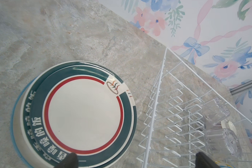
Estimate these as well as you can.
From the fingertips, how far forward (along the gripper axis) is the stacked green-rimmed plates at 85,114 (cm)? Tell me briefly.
14.2 cm ahead.
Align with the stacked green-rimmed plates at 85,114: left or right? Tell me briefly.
Left!
